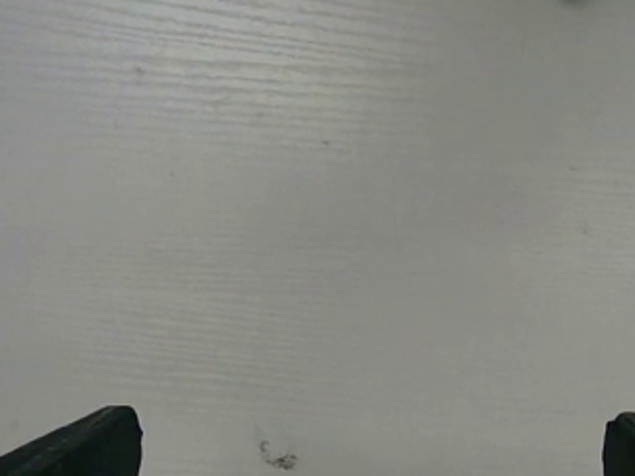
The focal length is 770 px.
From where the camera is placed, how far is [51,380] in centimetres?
30.8

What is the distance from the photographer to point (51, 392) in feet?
1.01

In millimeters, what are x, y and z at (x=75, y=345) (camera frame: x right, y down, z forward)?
(-95, 43, 309)

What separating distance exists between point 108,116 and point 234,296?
84 mm

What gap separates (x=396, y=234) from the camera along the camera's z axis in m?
0.31

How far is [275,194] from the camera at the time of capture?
12.24 inches

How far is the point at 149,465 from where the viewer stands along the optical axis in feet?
1.01

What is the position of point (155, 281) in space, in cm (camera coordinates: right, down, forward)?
(-6.3, 1.8, 31.0)

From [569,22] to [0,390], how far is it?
0.27 meters

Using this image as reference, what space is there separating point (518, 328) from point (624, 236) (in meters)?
0.06

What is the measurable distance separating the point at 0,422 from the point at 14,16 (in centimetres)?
15.5

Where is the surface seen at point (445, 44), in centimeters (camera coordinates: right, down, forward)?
(5.2, -7.6, 31.3)

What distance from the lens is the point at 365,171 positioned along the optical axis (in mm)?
312

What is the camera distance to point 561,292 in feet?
1.02

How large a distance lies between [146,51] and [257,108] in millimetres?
47

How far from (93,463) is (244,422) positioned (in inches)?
7.28

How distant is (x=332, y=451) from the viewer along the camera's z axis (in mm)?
309

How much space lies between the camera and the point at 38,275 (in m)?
0.31
